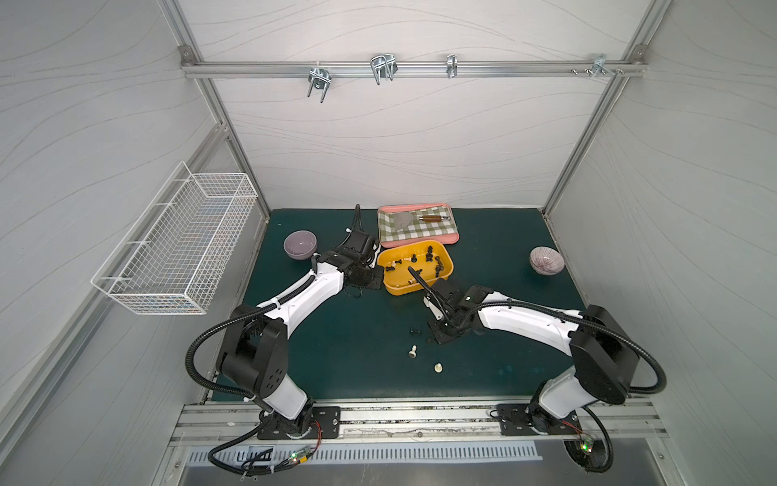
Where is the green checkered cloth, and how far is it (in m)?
(415, 229), 1.169 m
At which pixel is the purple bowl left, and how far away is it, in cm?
(301, 244), 107.8 cm
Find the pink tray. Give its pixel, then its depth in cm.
(398, 225), 117.6 cm
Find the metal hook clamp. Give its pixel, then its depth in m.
(452, 69), 0.792 m
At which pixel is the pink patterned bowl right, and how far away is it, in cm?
(544, 260), 106.0 cm
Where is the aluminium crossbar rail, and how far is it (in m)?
(190, 69), 0.781 m
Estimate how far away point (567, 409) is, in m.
0.595
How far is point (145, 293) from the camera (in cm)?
62.5
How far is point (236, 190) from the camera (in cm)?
72.3
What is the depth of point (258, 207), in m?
1.211
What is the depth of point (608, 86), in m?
0.882
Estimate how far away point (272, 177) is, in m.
1.132
